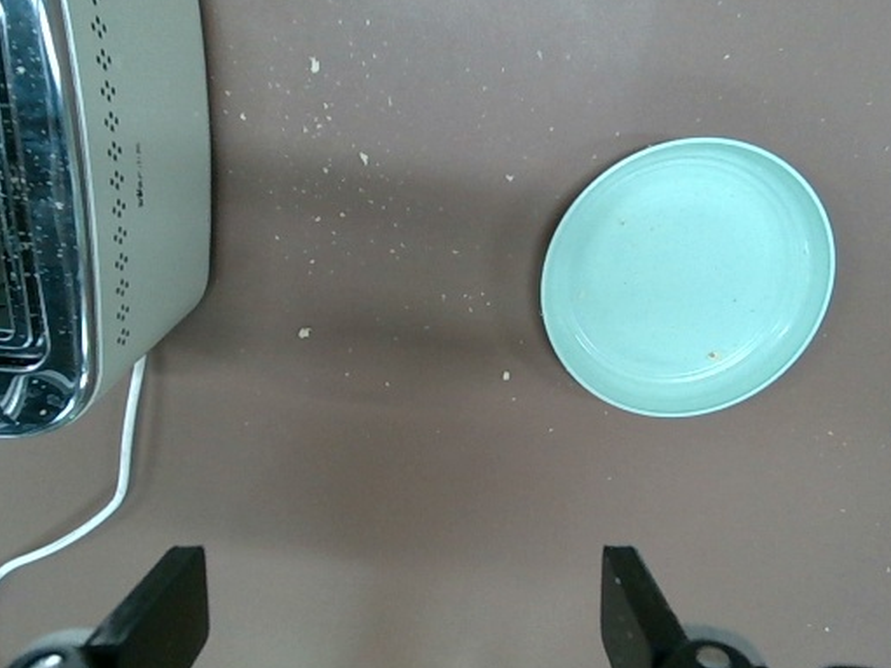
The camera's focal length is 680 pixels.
Query: If the camera pans right, does the toaster leave the frame later or earlier than whatever is at the centre right now?
Result: earlier
Query: Hand placement for shoving the toaster toward the gripper: right or left side of it, from the camera's view?
Result: left
